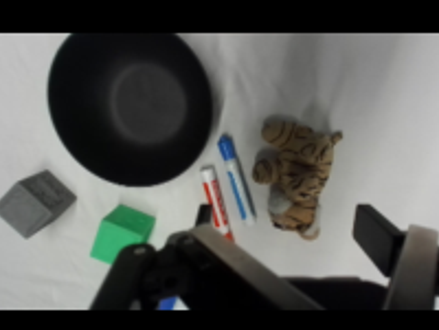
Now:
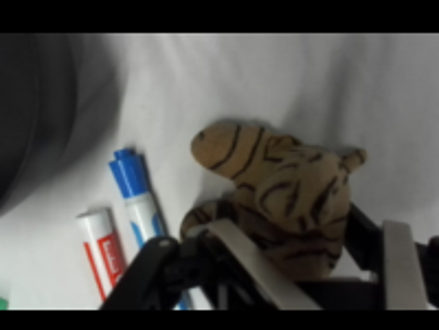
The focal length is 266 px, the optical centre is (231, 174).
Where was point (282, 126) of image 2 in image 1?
[303, 120]
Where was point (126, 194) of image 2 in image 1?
[225, 158]
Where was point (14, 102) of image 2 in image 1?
[165, 112]
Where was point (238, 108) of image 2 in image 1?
[280, 113]
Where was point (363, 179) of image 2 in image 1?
[341, 146]
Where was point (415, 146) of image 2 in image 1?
[367, 130]
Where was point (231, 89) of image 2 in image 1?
[277, 104]
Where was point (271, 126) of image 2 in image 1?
[298, 120]
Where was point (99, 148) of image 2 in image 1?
[208, 135]
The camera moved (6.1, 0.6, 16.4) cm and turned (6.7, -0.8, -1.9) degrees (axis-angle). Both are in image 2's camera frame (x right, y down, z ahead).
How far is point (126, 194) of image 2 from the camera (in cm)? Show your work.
Match in image 1: (225, 158)
Lens distortion: small
Corrected for the turn = (225, 158) rotated by (-6.7, 0.8, 1.9) degrees = (229, 189)
Disparity in x = 229 − 126 = 103 px
Pixels from centre = 229 − 231 = -2 px
Depth = (focal length × move right − pixels from centre × move ahead) / disparity = (266 × 6.1 − (-2) × 16.4) / 103 = (1622.6 − (-32.8)) / 103 = 1655.4 / 103 = 16.1 cm
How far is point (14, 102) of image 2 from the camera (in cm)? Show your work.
Match in image 1: (165, 112)
Lens distortion: small
Corrected for the turn = (165, 112) rotated by (-6.7, 0.8, 1.9) degrees = (172, 142)
Disparity in x = 172 − 14 = 158 px
Pixels from centre = 172 − 231 = -59 px
Depth = (focal length × move right − pixels from centre × move ahead) / disparity = (266 × 6.1 − (-59) × 16.4) / 158 = (1622.6 − (-967.6)) / 158 = 2590.2 / 158 = 16.4 cm
